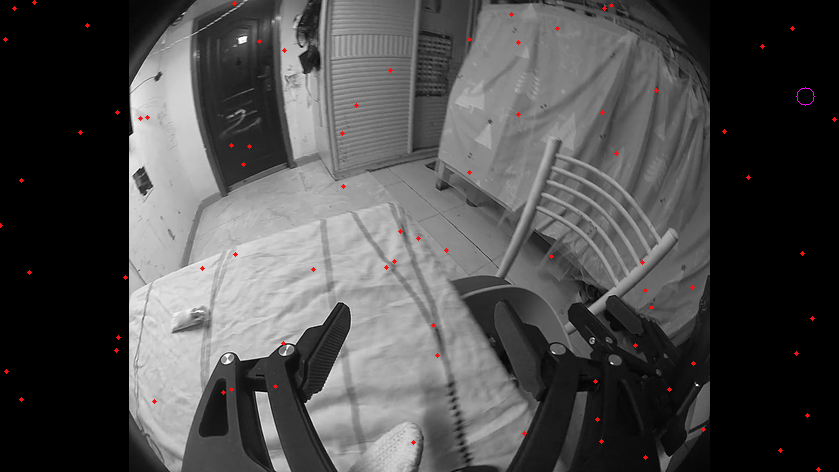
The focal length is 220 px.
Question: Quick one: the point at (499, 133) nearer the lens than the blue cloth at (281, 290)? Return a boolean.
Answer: false

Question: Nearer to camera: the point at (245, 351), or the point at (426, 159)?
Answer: the point at (245, 351)

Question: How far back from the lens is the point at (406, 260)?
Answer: 243 millimeters

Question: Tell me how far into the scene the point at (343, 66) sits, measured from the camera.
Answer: 1138 millimeters

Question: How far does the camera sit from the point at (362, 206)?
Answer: 1548 millimeters

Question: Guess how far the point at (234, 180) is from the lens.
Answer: 1639 millimeters

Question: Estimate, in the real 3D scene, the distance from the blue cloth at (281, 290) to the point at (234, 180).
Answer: 2411 millimeters

